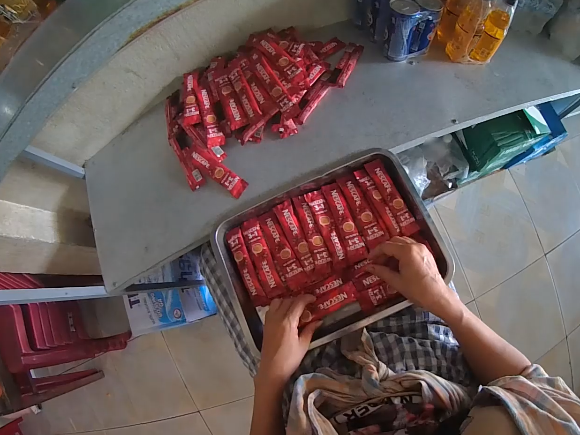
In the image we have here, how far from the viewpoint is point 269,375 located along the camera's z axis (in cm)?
35.2

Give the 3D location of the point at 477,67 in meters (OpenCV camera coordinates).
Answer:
(0.399, -0.357, 0.479)

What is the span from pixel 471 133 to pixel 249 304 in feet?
2.587

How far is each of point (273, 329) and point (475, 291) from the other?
870 mm

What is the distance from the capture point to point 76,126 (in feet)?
1.606

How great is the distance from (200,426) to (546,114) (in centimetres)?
188.1

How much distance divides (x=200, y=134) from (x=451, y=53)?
0.540 m

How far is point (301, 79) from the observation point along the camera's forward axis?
1.554 ft

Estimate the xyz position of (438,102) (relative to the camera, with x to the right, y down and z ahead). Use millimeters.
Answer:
(283, -238, 485)

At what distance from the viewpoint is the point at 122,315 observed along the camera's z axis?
4.062 feet

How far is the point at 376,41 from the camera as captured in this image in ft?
1.638

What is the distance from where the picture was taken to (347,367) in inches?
15.03

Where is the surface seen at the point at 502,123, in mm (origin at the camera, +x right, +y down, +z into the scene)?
(574, -290, 612)

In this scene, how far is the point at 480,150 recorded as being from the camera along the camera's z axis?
2.332ft

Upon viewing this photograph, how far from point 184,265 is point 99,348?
51.6 centimetres

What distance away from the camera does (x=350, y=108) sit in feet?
1.683

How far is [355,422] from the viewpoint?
260mm

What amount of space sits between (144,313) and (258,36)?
87.5 cm
